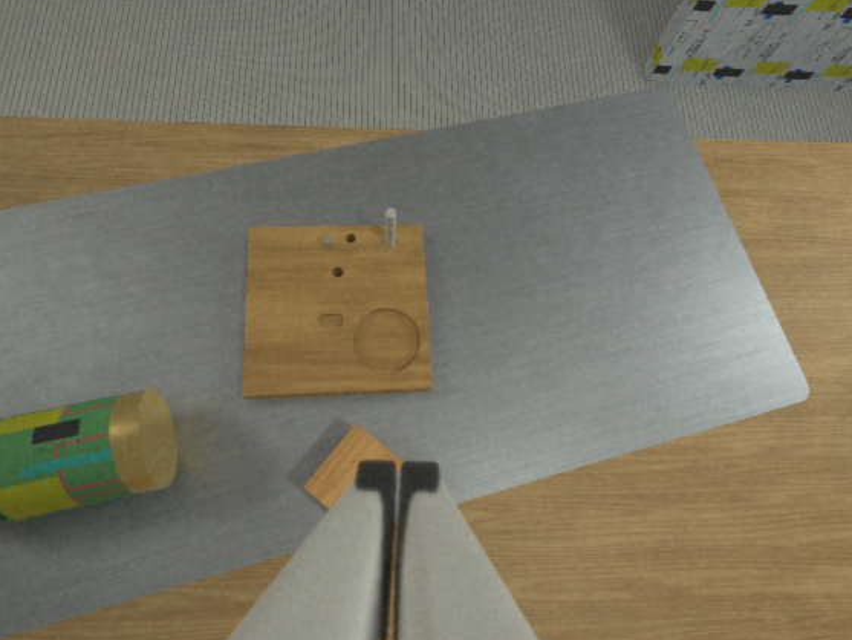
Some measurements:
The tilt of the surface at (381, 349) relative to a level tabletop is 0 deg.
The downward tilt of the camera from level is 72 deg.
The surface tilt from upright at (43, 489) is 50 deg.
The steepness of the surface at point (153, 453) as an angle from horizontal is 90 deg.
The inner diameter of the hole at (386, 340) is 5 cm.
